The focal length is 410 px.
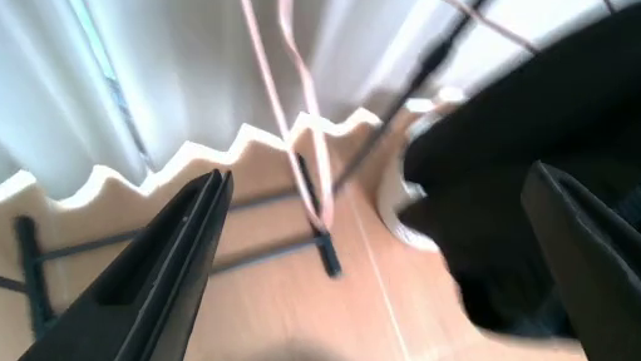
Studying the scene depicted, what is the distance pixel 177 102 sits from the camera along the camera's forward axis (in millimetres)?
911

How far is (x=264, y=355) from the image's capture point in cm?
108.5

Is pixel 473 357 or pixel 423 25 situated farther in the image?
pixel 473 357

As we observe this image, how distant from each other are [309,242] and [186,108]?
52.0cm

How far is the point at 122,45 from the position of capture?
713 millimetres

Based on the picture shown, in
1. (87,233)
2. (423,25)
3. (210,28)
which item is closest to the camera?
(210,28)

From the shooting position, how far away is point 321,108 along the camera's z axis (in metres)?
1.18

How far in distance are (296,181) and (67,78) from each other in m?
0.68

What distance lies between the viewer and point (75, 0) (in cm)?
61.4

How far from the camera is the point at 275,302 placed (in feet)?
3.75

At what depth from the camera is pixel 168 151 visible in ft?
3.61

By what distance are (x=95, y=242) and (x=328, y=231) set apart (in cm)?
63.5

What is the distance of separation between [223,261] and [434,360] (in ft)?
2.26

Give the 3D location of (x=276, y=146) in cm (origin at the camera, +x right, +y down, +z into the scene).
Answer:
(-13.7, -10.9, 132.0)

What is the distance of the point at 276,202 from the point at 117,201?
1.449 ft

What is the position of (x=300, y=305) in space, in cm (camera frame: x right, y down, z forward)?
(-5.6, 35.7, 115.5)

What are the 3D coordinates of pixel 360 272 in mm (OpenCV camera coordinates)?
(123, 281, 1227)

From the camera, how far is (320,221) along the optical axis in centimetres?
124.5

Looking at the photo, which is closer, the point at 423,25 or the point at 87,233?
the point at 423,25

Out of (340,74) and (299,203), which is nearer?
(340,74)

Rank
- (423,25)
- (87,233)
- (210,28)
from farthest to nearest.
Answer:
(87,233) > (423,25) > (210,28)

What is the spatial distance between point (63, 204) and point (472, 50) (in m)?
1.18

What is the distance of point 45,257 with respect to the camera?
3.501 ft
